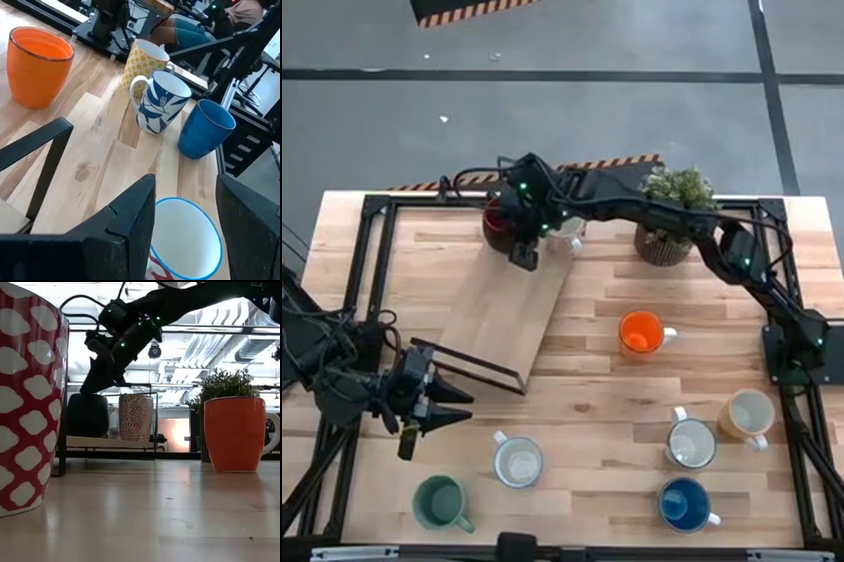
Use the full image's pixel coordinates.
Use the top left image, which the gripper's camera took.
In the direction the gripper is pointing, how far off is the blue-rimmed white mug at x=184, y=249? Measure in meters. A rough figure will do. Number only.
0.09
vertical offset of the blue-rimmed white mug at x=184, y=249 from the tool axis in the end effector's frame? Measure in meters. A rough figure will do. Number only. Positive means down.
+0.12
